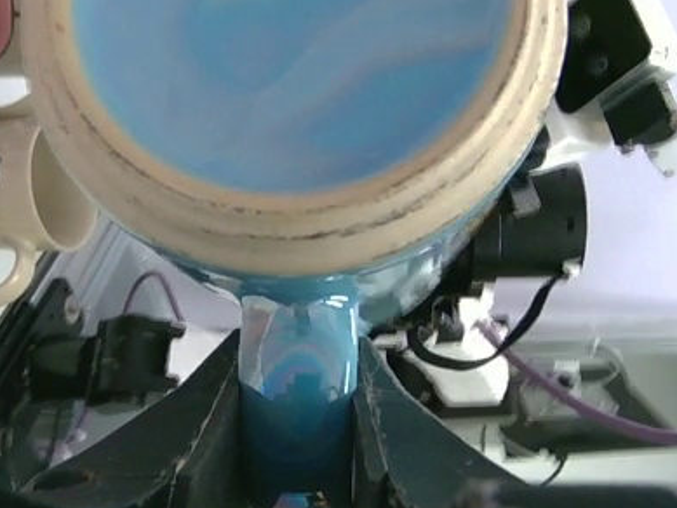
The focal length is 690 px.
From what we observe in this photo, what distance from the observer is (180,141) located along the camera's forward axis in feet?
0.313

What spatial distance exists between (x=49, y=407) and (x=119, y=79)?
2.039ft

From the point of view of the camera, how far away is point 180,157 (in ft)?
0.310

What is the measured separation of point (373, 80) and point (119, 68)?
36mm

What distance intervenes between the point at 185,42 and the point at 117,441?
0.056 metres

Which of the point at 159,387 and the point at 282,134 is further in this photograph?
the point at 159,387

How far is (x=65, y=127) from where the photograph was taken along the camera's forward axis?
9.7 centimetres

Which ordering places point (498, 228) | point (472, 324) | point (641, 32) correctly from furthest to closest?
point (472, 324) > point (498, 228) > point (641, 32)

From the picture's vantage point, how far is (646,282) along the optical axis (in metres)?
0.881

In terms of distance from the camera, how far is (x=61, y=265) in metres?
0.706

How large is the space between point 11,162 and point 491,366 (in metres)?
0.366

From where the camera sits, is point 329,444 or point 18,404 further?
point 18,404

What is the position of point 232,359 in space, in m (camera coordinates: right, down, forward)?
(-0.019, 0.019, 0.122)

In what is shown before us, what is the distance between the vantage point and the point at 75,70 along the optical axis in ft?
0.317

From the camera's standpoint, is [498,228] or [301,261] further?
[498,228]

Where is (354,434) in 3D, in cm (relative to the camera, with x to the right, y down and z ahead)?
(0.2, 2.8, 10.7)

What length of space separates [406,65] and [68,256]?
0.693 m

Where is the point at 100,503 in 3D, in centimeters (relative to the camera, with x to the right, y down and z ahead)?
(-2.1, 2.2, 5.9)

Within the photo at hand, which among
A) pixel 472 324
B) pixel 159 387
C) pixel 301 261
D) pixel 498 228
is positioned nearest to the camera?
pixel 301 261

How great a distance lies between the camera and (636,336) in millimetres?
930

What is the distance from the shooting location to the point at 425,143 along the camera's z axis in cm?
9.4

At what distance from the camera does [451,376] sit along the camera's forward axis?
1.799 feet
